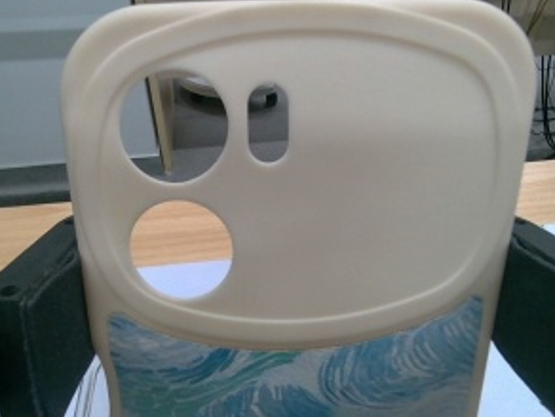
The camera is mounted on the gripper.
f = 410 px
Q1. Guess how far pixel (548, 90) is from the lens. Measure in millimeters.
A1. 1560 millimetres

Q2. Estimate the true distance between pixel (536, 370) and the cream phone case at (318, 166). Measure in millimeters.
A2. 53 millimetres

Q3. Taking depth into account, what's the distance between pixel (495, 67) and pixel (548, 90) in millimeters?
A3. 1814 millimetres

